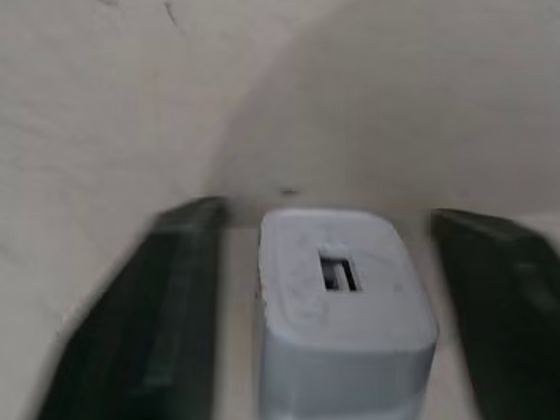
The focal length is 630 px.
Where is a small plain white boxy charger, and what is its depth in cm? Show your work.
Pixel: (349, 330)
Endpoints: (259, 367), (429, 367)
Apparent size = 429 - 259 = 170 px
True size ≈ 2.3 cm
Depth = focal length · true size / apparent size = 630 · 2.3 / 170 = 8.5 cm
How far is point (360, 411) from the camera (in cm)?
8.6
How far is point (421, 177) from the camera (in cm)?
10.6
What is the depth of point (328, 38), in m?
0.096
